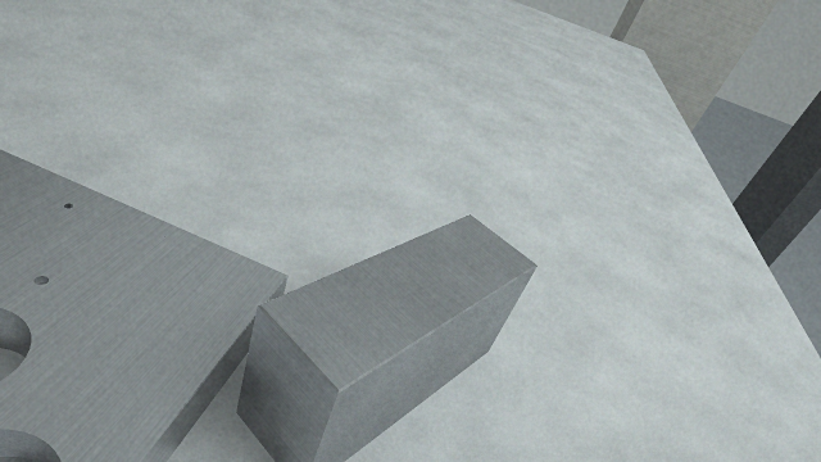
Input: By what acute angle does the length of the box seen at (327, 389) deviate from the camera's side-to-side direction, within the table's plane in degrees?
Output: 47°.
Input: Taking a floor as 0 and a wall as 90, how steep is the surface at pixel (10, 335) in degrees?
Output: 90°.
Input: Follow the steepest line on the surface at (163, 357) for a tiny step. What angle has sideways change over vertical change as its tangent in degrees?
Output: 90°.
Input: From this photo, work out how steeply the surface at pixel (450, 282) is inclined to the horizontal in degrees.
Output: 0°.
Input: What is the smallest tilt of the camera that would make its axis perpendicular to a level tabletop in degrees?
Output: 56°.
